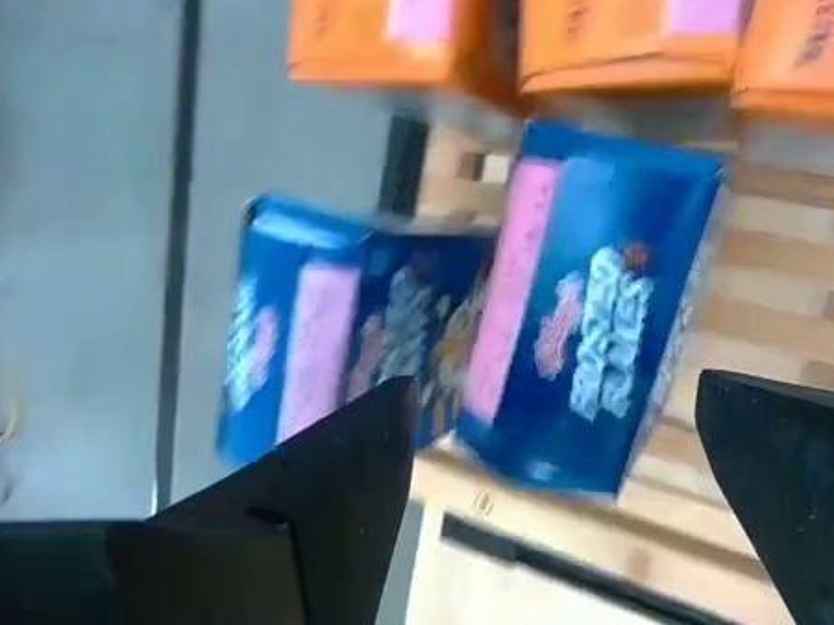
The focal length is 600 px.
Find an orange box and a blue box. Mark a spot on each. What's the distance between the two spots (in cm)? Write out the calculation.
Orange box: at (631, 21), depth ≈ 11.4 cm
Blue box: at (359, 291), depth ≈ 14.4 cm
Difference in the image plane ≈ 7.8 cm
Depth difference = 14.4 − 11.4 = 3.0 cm
Total distance = √(difference in the image plane² + depth difference²) = √(7.8² + 3.0²) = 8.4 cm
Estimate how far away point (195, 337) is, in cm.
173.5
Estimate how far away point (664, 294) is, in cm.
11.3
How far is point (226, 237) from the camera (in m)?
1.643
